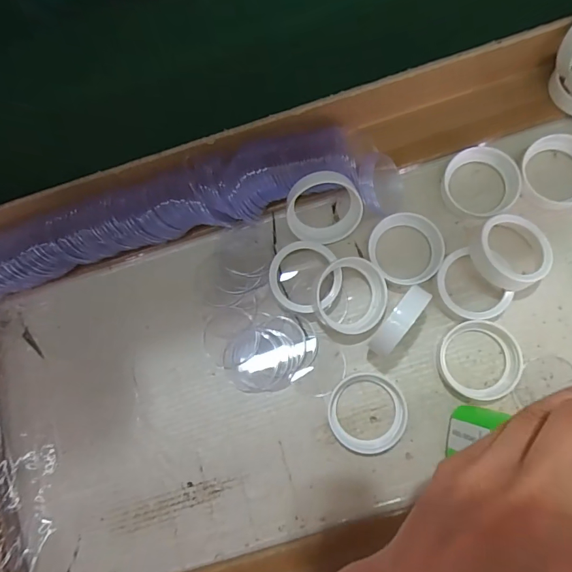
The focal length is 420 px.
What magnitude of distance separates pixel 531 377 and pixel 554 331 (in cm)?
3.7

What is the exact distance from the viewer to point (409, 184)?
1.080 ft

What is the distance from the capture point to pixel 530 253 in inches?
12.12

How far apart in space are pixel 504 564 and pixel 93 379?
11.28 inches

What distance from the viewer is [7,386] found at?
1.059ft

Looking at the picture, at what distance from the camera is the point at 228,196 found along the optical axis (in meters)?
0.293

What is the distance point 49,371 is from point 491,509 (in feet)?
1.023

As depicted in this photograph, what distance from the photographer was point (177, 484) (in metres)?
0.303

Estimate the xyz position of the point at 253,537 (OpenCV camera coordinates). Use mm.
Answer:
(-23, 176, 295)

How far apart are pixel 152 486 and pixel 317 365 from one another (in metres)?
0.147

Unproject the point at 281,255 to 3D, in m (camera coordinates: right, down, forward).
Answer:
(-0.004, -0.022, 0.306)

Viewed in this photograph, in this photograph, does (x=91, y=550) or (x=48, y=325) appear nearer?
(x=91, y=550)

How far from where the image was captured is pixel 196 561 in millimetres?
293

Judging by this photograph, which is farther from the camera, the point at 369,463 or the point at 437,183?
the point at 437,183

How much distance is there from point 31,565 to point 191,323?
20.2 cm

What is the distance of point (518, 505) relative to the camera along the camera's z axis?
0.148 meters

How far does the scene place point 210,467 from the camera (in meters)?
0.305

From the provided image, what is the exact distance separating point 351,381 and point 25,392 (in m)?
0.248

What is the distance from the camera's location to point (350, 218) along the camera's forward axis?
0.314 metres

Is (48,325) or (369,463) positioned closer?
(369,463)

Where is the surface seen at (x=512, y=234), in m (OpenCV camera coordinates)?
(0.167, -0.038, 0.310)
